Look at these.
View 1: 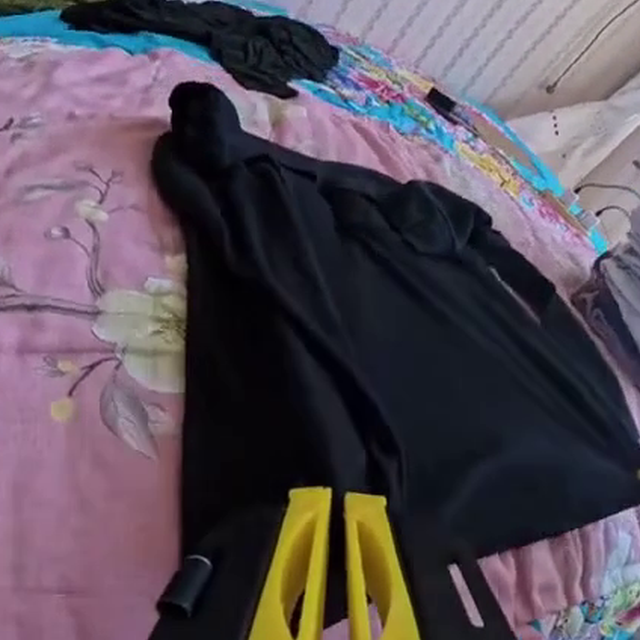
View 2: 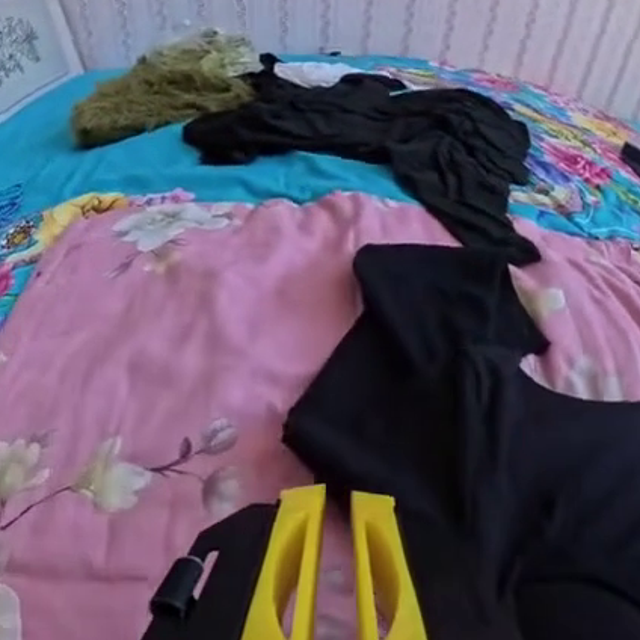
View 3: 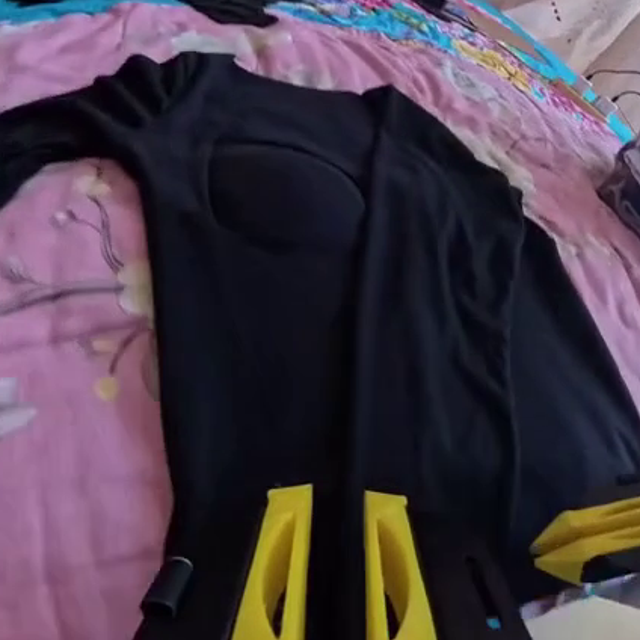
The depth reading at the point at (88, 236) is 276 millimetres.
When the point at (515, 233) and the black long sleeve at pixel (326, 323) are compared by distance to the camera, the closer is the black long sleeve at pixel (326, 323).
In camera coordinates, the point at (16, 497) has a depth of 177 millimetres.
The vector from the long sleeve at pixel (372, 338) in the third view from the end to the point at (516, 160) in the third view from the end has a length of 1355 millimetres.
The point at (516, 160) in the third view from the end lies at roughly 1402 millimetres from the camera.
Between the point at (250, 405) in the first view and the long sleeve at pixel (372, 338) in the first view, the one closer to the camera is the point at (250, 405) in the first view.
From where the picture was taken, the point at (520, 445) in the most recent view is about 285 millimetres away.
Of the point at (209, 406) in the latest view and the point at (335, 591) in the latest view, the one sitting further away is the point at (209, 406) in the latest view.
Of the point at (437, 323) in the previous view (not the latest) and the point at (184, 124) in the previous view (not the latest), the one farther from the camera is the point at (184, 124) in the previous view (not the latest).
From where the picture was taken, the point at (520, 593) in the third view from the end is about 253 millimetres away.
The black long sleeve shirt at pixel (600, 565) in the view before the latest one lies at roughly 221 millimetres from the camera.
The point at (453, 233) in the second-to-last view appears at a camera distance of 516 millimetres.
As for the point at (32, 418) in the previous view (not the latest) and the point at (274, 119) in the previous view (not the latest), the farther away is the point at (274, 119) in the previous view (not the latest).
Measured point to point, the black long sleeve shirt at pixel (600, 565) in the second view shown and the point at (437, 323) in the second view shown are 235 millimetres apart.
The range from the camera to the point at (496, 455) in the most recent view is 272 millimetres.
